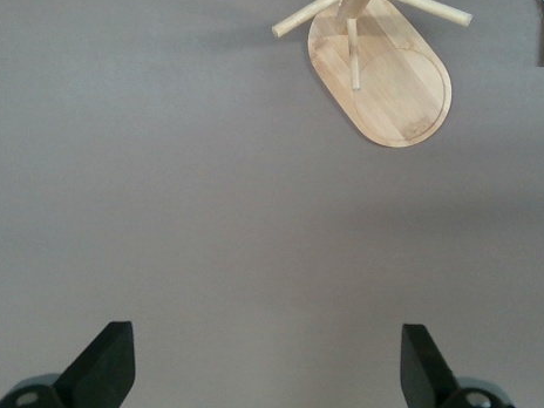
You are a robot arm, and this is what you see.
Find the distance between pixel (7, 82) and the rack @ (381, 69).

19.7 in

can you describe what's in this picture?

two dark gripper fingers are at the bottom of a plain grey surface, with part of a light wooden stand with pegs and a rounded base at the top.

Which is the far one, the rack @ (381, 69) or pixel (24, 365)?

pixel (24, 365)

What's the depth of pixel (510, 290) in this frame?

25.1 in

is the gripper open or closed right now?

it's open

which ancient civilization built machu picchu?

the inca

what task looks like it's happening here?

it's hard to say, since the gripper is empty and just hovering over a mostly bare grey surface.

